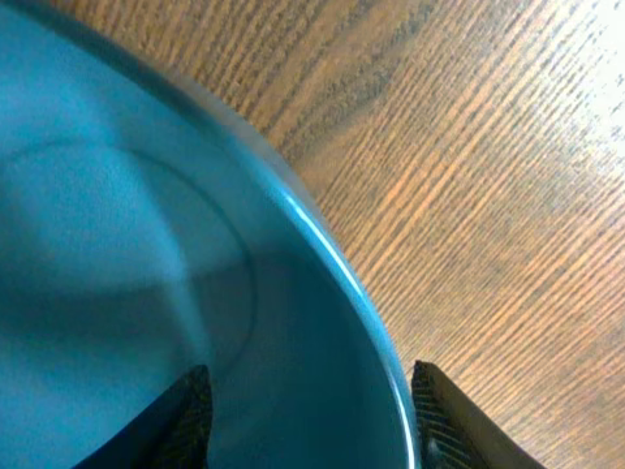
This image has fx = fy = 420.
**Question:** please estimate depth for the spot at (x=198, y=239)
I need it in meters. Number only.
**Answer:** 0.124

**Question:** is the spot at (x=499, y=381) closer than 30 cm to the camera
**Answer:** yes

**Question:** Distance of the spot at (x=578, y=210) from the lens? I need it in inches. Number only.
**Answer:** 4.6

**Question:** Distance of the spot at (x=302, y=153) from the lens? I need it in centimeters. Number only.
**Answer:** 11.4

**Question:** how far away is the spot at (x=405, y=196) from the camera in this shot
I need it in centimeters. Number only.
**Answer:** 11.7

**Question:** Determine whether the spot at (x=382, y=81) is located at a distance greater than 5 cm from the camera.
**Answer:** yes

